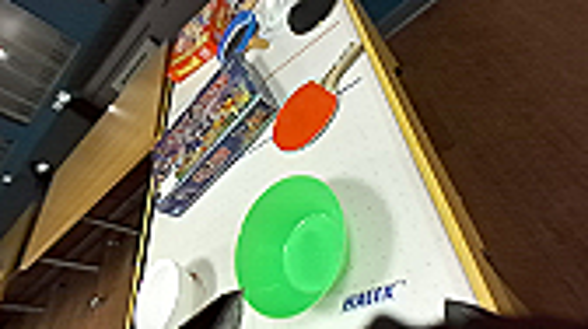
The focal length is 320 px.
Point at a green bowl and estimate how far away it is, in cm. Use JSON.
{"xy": [292, 253], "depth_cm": 51.2}
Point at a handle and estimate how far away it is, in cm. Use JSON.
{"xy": [355, 50], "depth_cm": 59.6}
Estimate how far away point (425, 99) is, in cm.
140.0
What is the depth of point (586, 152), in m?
0.944
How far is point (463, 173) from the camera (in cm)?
115.8
